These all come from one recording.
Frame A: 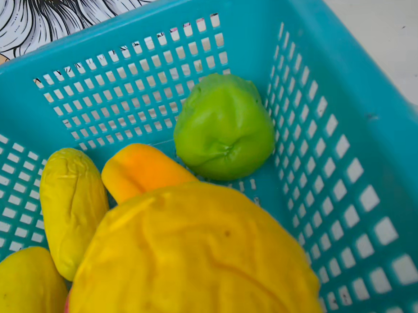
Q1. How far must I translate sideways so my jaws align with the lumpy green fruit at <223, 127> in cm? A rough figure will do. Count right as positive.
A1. 2

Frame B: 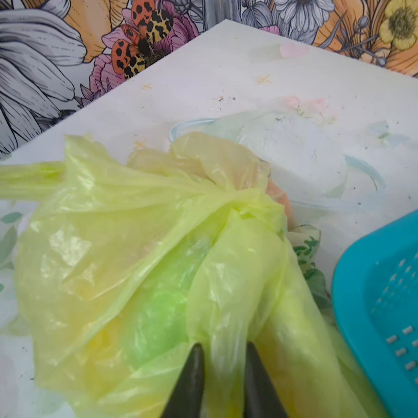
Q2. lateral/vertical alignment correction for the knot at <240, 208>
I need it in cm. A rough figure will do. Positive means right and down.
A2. 1, -4

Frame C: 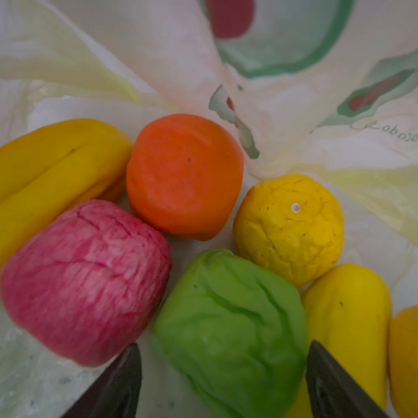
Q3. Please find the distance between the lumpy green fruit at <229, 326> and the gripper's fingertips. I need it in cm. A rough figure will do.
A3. 1

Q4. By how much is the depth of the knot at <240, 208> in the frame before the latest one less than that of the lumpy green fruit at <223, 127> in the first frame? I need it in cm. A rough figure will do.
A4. 4

